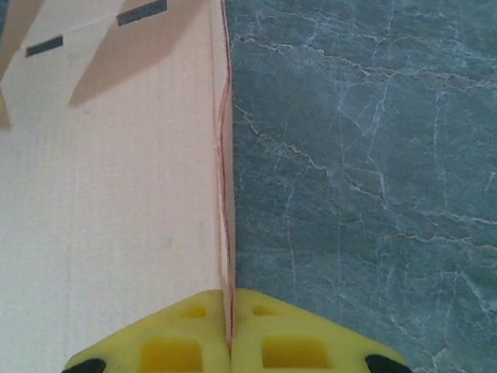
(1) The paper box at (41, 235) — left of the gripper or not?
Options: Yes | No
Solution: Yes
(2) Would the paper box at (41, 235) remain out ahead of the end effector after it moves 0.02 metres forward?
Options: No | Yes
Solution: Yes
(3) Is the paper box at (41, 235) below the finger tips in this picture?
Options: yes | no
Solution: no
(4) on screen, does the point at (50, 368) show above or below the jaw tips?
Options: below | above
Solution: below
